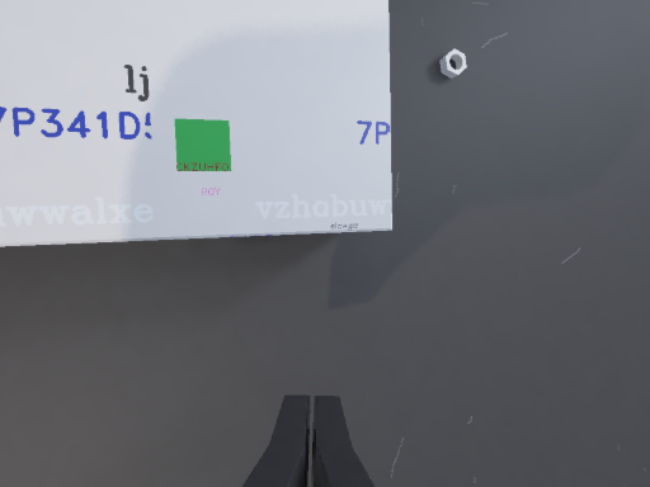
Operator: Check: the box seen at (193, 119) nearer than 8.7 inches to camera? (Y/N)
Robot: Y
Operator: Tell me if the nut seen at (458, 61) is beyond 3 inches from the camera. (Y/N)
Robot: Y
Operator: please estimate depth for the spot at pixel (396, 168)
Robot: about 7.1 inches
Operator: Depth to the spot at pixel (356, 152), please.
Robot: about 5.1 inches
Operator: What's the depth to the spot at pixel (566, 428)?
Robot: about 8.5 inches
